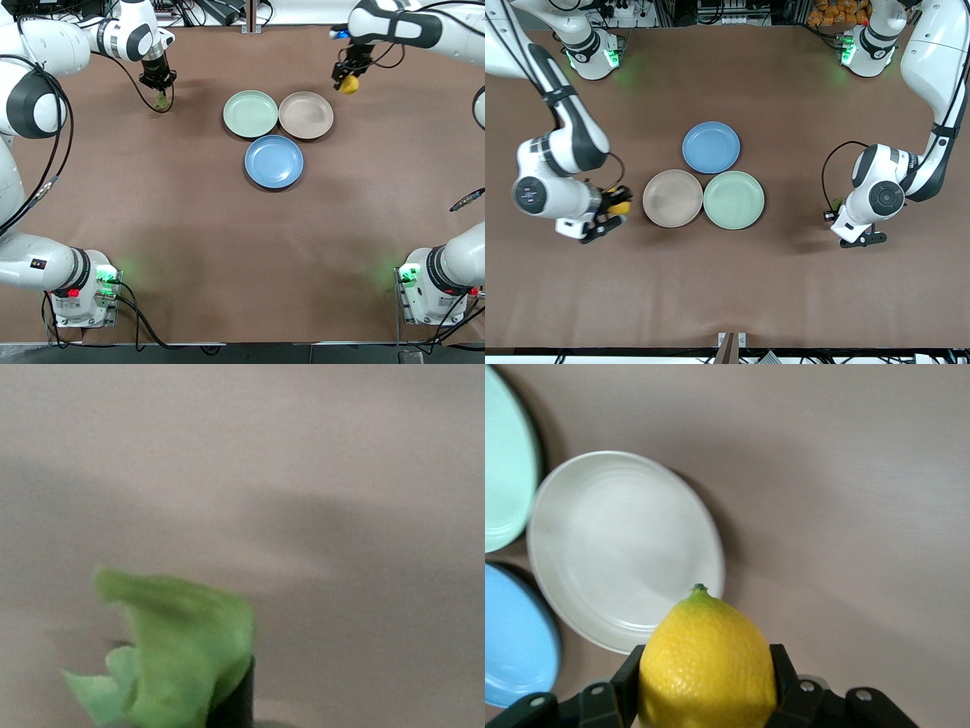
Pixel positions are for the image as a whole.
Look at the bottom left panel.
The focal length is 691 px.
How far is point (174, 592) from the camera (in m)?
0.13
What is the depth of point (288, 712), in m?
0.22
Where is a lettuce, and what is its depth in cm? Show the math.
Pixel: (177, 655)
Edges: (129, 719), (188, 581)
Size in pixels = √((188 − 129)² + (719 − 581)²) = 150 px
Actual size ≈ 2.7 cm
Depth = focal length × actual size / size in pixels = 691 × 2.7 / 150 = 12.4 cm
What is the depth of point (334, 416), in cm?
19.4
